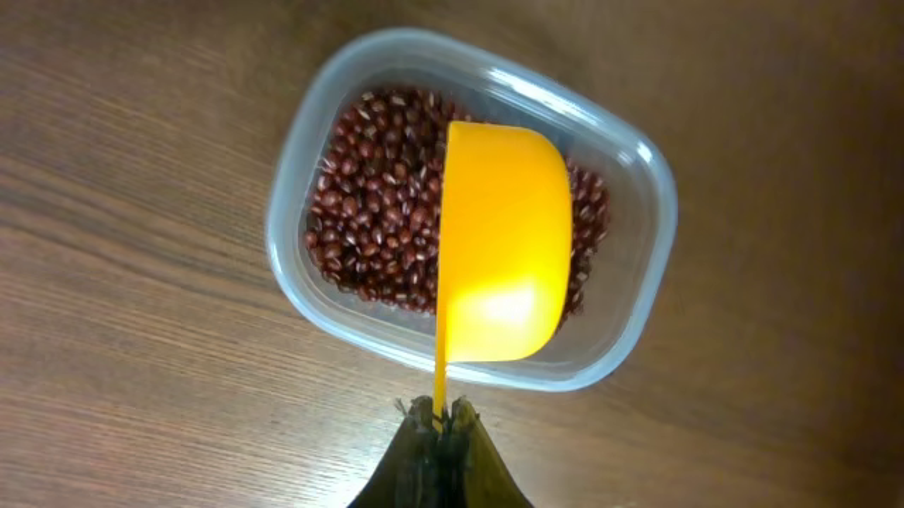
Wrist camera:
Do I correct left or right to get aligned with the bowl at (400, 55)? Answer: Left
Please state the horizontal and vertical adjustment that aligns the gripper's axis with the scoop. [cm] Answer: 1 centimetre to the right; 4 centimetres up
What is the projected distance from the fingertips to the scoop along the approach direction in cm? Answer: 3 centimetres
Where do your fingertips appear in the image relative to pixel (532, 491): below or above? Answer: Above
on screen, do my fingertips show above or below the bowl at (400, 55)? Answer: Below
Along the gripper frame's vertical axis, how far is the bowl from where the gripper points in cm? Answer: 7 centimetres up
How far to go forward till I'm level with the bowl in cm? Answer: 11 centimetres
